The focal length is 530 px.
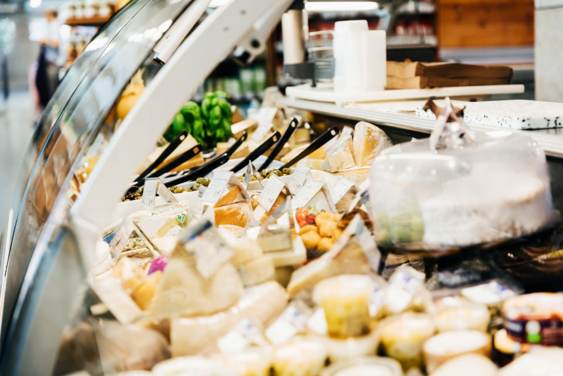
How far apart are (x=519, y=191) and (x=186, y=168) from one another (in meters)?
1.68

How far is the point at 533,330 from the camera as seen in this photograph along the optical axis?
85 cm

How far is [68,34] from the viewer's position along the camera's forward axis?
5930mm

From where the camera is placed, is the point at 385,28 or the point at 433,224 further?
the point at 385,28

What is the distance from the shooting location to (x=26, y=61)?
15758 millimetres

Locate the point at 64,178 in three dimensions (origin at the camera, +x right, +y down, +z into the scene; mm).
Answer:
(-534, -24, 1310)

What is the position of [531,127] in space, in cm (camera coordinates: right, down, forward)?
(59, -14, 126)

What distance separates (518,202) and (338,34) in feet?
4.85

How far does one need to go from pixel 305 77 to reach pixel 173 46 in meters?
1.44

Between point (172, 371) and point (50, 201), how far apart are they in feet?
2.29

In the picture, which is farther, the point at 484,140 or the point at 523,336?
the point at 484,140

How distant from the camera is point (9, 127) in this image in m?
12.2

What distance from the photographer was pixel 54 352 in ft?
2.60

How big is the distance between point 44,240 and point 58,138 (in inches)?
35.9

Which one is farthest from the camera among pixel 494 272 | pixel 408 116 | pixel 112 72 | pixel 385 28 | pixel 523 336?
pixel 385 28

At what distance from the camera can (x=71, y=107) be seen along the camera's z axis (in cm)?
168

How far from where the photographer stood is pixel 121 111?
329cm

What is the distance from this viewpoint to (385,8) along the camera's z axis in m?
4.05

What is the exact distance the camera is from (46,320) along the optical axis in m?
0.78

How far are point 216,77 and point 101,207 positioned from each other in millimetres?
6198

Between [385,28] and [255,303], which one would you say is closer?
[255,303]

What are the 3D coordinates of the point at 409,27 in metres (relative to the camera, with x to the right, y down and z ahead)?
(1.60, -1.99, 6.63)

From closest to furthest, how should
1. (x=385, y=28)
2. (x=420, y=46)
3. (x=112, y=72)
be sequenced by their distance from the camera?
(x=112, y=72), (x=420, y=46), (x=385, y=28)
